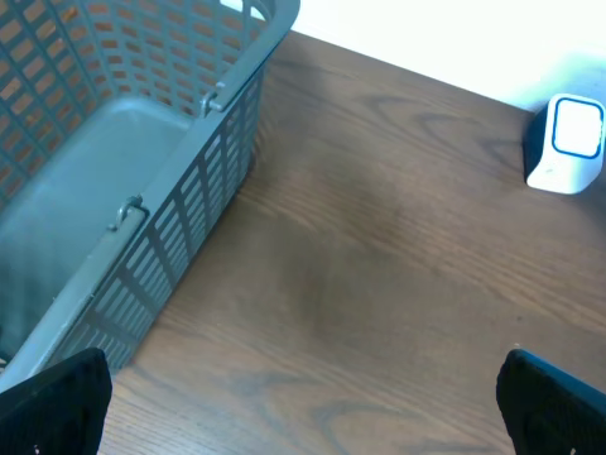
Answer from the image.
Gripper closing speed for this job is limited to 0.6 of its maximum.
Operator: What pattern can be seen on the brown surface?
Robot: Wavy wood grain
Operator: Looking at this photo, is the grey basket seen at column 186, row 204 farther from the camera than the surface at column 111, row 283? Return JSON.
Robot: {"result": true}
Operator: What's the spatial distance between the surface at column 71, row 106 and the surface at column 390, row 194 (inches)? Return JSON.
Robot: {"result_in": 17.5}
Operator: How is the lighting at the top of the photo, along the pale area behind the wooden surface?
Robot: It is very bright and looks washed out to white.
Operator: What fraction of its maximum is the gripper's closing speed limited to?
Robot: 0.6 of maximum
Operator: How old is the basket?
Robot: Can't tell from the photo
